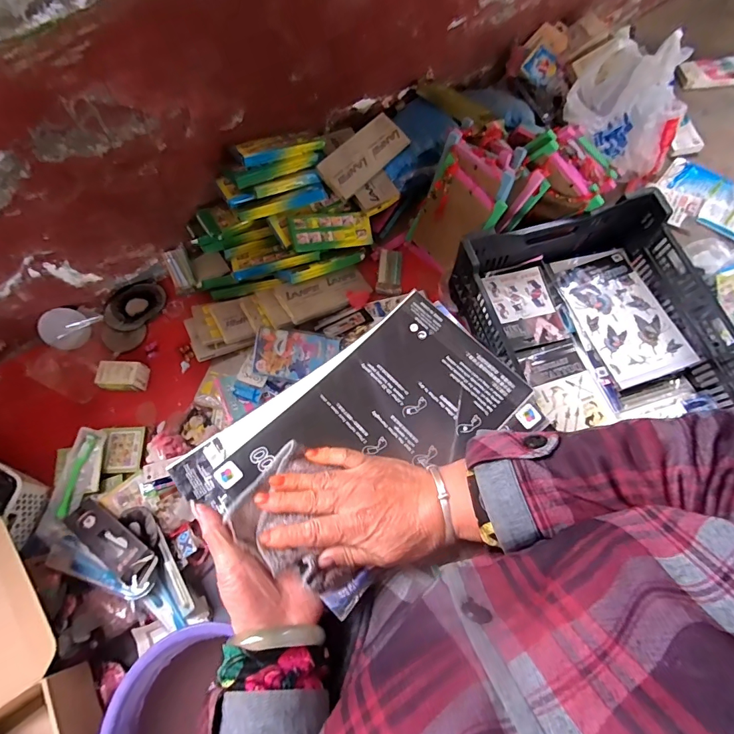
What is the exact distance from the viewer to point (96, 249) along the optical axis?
86.0cm

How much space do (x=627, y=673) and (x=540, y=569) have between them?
93 mm

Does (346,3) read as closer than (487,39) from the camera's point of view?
Yes

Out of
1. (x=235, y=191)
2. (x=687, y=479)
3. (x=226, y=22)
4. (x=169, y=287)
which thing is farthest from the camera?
(x=169, y=287)

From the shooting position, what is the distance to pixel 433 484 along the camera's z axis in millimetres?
340

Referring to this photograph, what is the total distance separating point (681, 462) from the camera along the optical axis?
0.27 metres

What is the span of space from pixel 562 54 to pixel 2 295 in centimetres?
139.7

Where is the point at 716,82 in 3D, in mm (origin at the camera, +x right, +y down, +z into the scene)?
(980, -797, 1166)

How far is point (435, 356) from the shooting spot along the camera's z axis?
0.42m

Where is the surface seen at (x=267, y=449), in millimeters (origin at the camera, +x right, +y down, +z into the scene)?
(-91, 76, 382)

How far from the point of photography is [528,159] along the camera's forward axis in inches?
30.67

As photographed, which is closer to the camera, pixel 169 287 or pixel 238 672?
pixel 238 672

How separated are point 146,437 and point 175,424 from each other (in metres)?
0.07

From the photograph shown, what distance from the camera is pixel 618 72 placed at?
34.66 inches

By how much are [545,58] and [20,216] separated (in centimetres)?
115.9

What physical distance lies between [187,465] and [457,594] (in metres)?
0.26

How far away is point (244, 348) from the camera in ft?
2.94

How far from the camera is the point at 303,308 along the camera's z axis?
839mm

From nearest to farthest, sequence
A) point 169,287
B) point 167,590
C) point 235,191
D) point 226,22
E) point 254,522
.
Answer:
point 254,522, point 226,22, point 167,590, point 235,191, point 169,287

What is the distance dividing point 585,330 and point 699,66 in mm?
981

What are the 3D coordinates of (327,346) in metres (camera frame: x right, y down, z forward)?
(-0.082, -0.042, 0.866)

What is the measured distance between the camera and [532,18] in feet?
3.47

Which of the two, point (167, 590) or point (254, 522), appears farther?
point (167, 590)
